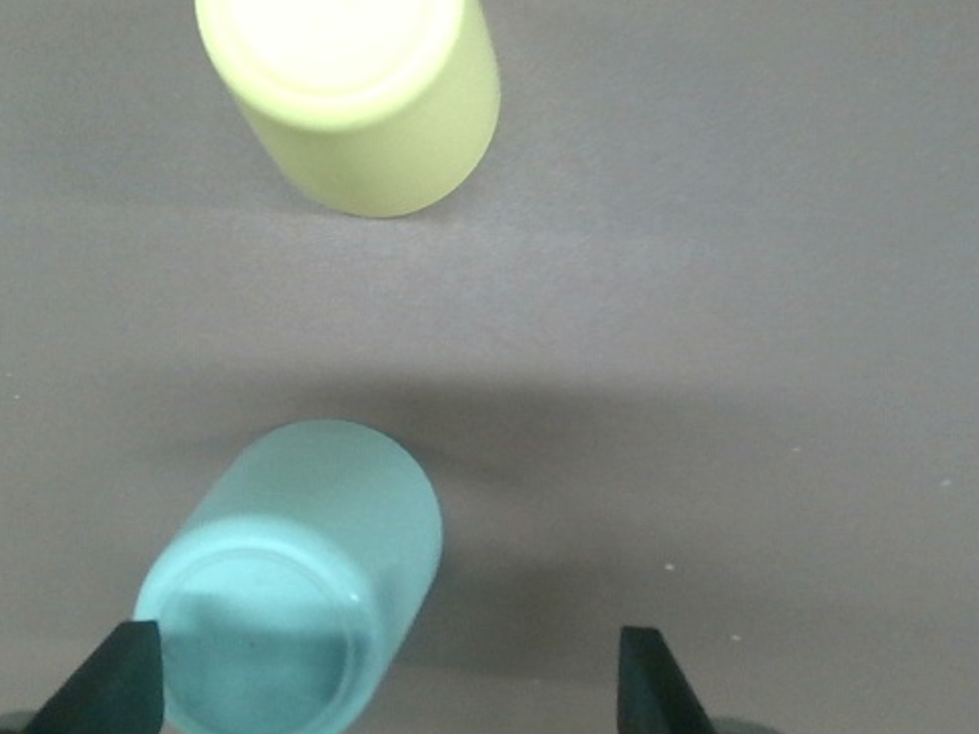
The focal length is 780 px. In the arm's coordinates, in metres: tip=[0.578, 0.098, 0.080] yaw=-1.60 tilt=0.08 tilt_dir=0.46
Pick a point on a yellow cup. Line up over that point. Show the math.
Yellow cup: at (348, 41)
Where the gripper would land: (399, 638)
Error right in the picture ≈ -0.008 m
Error up in the picture ≈ 0.125 m
Picture right, in the arm's axes = (cos(yaw), sin(yaw)) = (cos(-1.60), sin(-1.60)) = (-0.029, -1.000)
Picture up, in the arm's axes = (-sin(yaw), cos(yaw)) = (1.000, -0.029)
Move = error right × picture right + error up × picture up = -0.008 × (-0.029, -1.000) + 0.125 × (1.000, -0.029) = (0.125, 0.004) m
Target = tip + move = (0.578, 0.098) + (0.125, 0.004) = (0.703, 0.102) m
Distance to move = √(0.125² + 0.004²) = 0.125 m
Lined up before the move (within 0.02 m)? 0.125 ≥ 0.02, so no
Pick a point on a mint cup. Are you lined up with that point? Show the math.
Mint cup: at (296, 614)
Where the gripper would land: (399, 638)
Error right in the picture ≈ -0.020 m
Error up in the picture ≈ 0.009 m
Picture right, in the arm's axes = (cos(yaw), sin(yaw)) = (cos(-1.60), sin(-1.60)) = (-0.029, -1.000)
Picture up, in the arm's axes = (-sin(yaw), cos(yaw)) = (1.000, -0.029)
Move = error right × picture right + error up × picture up = -0.020 × (-0.029, -1.000) + 0.009 × (1.000, -0.029) = (0.010, 0.020) m
Target = tip + move = (0.578, 0.098) + (0.010, 0.020) = (0.588, 0.118) m
Distance to move = √(0.010² + 0.020²) = 0.022 m
Lined up (within 0.02 m)? 0.022 ≥ 0.02, so no
